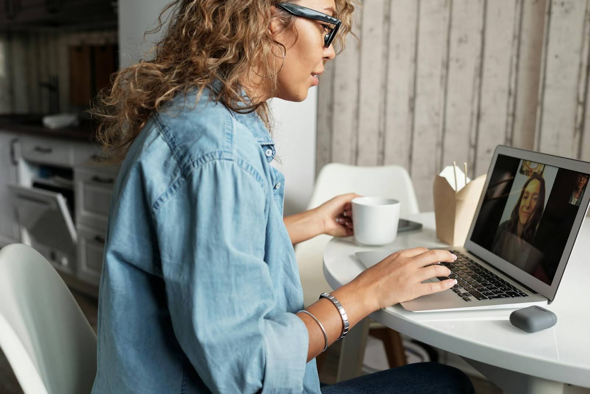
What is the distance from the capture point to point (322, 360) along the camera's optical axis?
1723mm

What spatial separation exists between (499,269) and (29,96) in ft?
14.0

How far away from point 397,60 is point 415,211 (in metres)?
0.71

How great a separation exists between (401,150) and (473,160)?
0.32 meters

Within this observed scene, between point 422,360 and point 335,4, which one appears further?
point 422,360

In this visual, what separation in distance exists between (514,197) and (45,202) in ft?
8.68

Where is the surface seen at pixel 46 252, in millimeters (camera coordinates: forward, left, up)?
(3332, 1549, -348)

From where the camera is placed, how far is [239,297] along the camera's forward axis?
2.06ft

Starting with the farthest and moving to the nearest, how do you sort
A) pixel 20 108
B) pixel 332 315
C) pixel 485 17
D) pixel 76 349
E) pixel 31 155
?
pixel 20 108, pixel 31 155, pixel 485 17, pixel 76 349, pixel 332 315

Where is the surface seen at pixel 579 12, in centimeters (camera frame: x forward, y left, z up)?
(178, -95, 61)

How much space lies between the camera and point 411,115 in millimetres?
2260

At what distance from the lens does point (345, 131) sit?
8.07ft

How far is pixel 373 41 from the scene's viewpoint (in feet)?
7.55

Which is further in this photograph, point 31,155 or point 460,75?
point 31,155

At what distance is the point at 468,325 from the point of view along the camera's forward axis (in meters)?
0.82

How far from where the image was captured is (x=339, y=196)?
132 centimetres

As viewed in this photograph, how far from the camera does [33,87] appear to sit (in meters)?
4.29

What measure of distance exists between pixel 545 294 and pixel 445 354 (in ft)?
4.92

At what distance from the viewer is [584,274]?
1.06 meters

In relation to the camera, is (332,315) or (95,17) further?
(95,17)

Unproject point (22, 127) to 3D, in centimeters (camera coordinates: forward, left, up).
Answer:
(329, 168, 43)

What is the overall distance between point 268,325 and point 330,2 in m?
0.54

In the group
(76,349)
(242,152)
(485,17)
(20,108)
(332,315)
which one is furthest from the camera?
(20,108)
